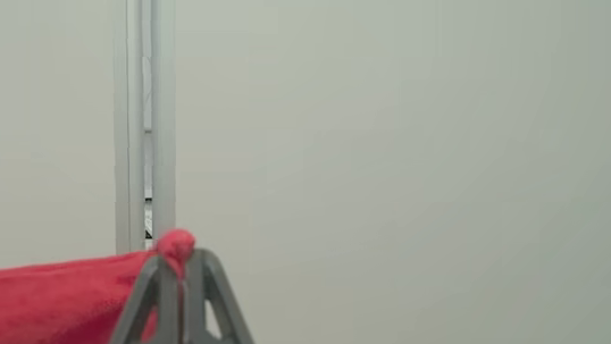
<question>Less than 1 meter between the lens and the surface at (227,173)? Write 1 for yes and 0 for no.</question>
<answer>1</answer>
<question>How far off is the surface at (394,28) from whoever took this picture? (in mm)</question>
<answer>Somewhere near 688 millimeters.</answer>
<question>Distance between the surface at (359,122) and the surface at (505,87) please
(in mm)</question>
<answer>approx 156 millimeters</answer>
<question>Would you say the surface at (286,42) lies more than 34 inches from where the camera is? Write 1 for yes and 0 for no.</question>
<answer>0</answer>
